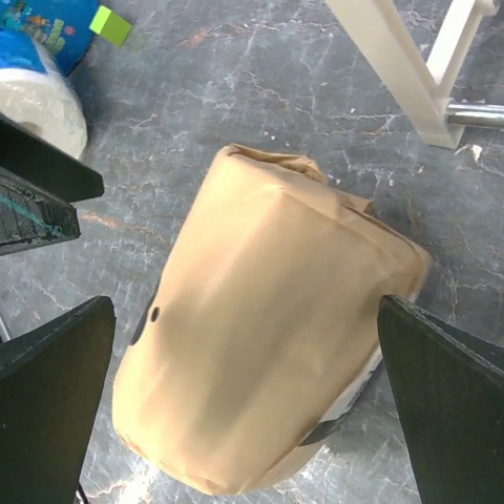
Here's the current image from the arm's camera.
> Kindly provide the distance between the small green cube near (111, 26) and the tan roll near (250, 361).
15.2 inches.
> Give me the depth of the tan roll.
6.0 inches.
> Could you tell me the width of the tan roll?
3.3 inches.
